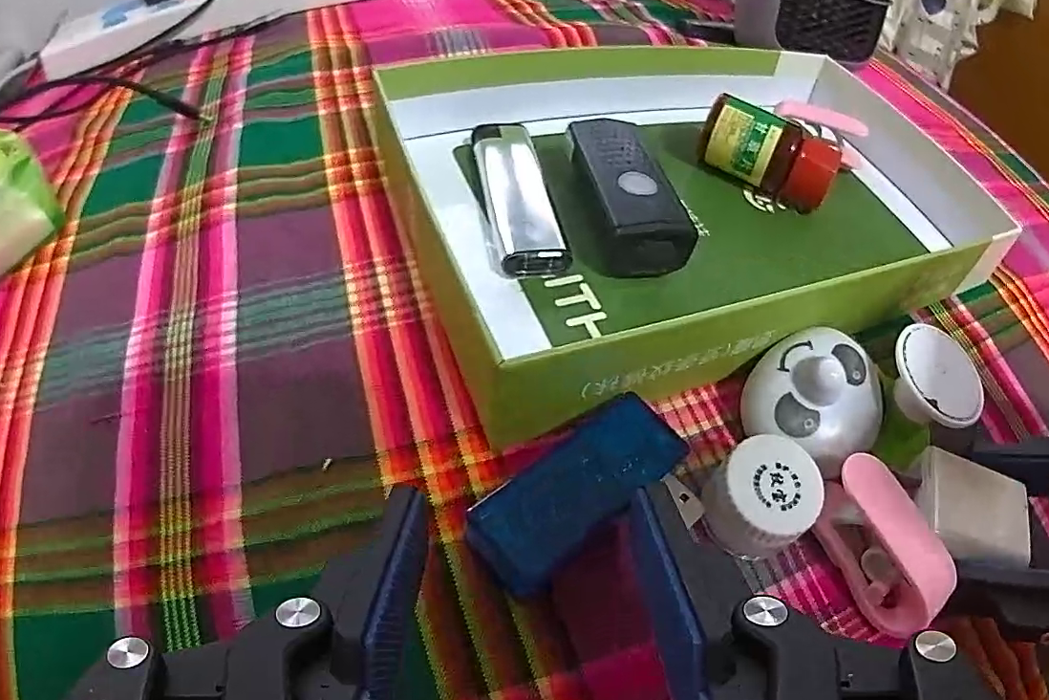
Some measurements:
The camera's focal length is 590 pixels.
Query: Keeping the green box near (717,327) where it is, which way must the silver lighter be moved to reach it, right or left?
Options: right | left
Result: right
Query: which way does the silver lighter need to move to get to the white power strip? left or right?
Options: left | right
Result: left
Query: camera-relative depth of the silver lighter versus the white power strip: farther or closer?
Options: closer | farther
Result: closer
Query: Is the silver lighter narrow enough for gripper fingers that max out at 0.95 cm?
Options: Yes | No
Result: No
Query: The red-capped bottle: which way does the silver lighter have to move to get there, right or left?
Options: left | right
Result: right
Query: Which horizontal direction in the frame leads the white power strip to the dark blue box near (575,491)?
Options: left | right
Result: right
